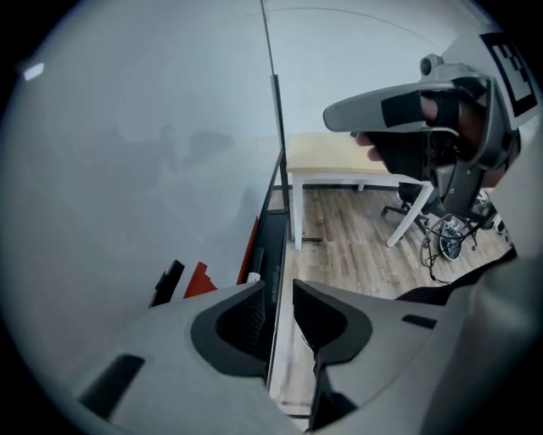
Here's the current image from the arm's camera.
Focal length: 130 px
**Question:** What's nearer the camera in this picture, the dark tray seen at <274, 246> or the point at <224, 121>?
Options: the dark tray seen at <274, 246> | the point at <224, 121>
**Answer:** the point at <224, 121>

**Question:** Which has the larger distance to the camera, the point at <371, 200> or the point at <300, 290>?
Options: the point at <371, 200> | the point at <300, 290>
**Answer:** the point at <371, 200>

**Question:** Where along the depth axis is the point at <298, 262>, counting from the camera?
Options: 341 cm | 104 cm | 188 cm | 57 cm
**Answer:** 104 cm

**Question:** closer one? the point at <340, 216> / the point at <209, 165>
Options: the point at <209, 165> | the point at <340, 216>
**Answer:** the point at <209, 165>

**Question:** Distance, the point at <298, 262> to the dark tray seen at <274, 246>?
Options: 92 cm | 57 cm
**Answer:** 92 cm

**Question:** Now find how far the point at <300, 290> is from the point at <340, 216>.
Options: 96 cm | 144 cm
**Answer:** 144 cm

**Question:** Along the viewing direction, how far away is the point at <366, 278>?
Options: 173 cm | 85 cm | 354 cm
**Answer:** 85 cm

